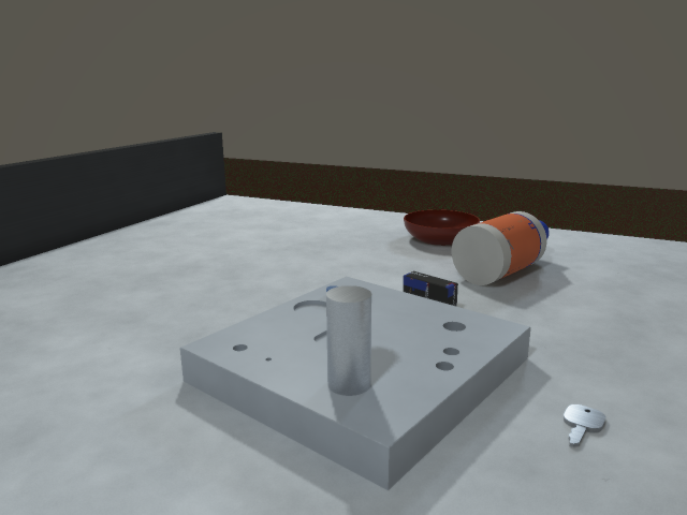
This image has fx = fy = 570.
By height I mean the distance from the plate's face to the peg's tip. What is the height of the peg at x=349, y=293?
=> 2.5 inches
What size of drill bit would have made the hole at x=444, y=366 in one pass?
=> 0.5 inches
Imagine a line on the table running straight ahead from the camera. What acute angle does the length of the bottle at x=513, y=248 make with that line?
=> 46 degrees
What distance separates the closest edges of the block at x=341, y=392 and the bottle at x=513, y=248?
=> 4.9 inches
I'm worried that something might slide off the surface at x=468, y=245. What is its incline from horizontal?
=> 90 degrees
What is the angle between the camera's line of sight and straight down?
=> 72 degrees
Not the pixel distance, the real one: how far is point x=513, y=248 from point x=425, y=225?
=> 9.1 inches
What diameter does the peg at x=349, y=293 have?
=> 1.1 inches
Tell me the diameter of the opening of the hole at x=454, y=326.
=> 0.7 inches
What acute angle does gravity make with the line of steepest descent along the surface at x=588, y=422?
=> 89 degrees
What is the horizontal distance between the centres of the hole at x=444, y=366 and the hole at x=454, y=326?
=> 2.6 inches
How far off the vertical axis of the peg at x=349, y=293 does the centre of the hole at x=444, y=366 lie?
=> 2.8 inches
